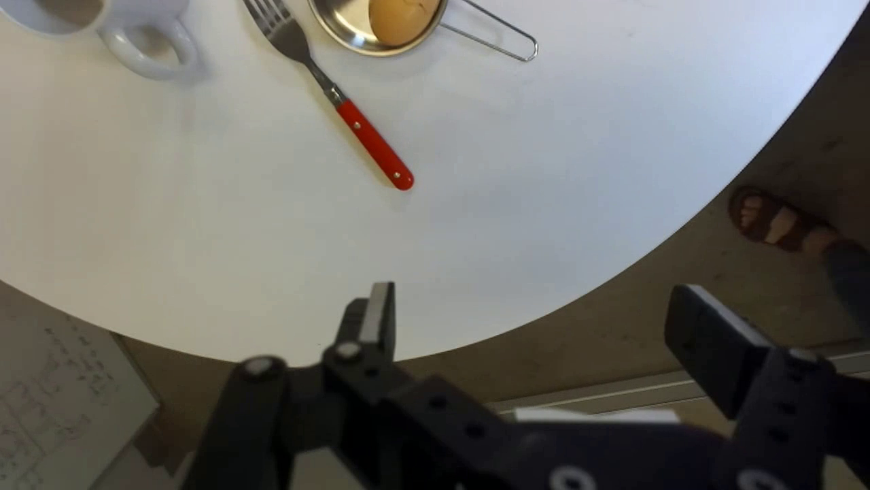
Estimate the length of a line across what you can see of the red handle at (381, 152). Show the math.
Physical span ~ 8.6 cm
Opposite edges: (342, 102), (409, 188)
Span in pixels = sqrt((409 - 342)**2 + (188 - 102)**2) = 109 px
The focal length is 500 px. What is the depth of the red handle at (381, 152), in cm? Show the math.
Distance = focal length * physical span / span in pixels = 500 * 8.6 / 109 = 39.4 cm
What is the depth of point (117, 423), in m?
1.532
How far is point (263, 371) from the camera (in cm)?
10.2
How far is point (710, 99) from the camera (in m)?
0.381
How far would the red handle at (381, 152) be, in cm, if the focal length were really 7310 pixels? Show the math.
Distance = focal length * physical span / span in pixels = 7310 * 8.6 / 109 = 576.8 cm
